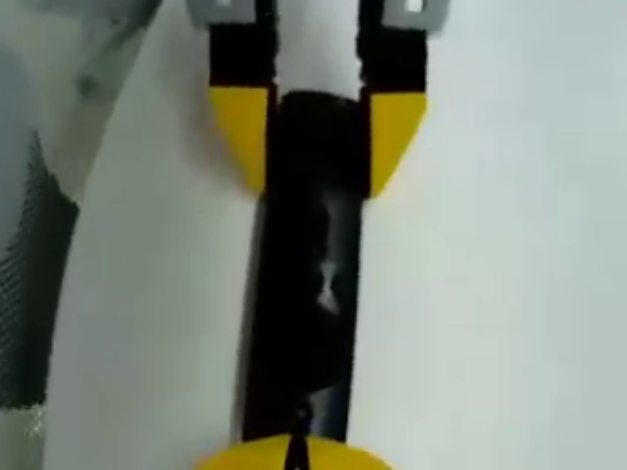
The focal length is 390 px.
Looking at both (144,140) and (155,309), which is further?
(144,140)

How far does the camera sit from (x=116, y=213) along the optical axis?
0.157 meters

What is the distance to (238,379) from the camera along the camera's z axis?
0.141 m

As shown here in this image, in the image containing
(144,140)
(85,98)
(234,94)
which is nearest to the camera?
(234,94)

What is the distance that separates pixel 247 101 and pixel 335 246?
6.3cm

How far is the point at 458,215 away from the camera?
0.166 m

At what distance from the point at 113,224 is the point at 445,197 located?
0.488ft

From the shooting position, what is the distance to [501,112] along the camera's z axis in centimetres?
18.6

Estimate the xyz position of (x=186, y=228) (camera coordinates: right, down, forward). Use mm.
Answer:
(-53, -3, 157)

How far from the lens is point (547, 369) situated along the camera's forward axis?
147 millimetres

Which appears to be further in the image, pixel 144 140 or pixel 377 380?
pixel 144 140

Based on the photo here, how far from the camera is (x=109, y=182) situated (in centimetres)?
16.2

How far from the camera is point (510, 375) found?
14.6 centimetres

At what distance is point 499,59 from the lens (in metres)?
0.198

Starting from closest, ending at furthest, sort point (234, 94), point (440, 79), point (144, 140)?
point (234, 94) < point (144, 140) < point (440, 79)

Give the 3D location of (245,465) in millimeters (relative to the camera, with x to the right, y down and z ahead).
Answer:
(-15, 55, 80)

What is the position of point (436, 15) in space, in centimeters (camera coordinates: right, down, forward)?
(4.5, -7.8, 11.8)

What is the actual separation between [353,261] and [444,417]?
0.075 meters

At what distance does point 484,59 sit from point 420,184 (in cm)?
10.1

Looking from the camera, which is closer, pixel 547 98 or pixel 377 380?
pixel 377 380

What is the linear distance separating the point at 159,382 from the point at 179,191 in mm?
81

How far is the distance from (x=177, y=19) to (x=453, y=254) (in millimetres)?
198

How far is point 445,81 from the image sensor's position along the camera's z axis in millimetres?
189
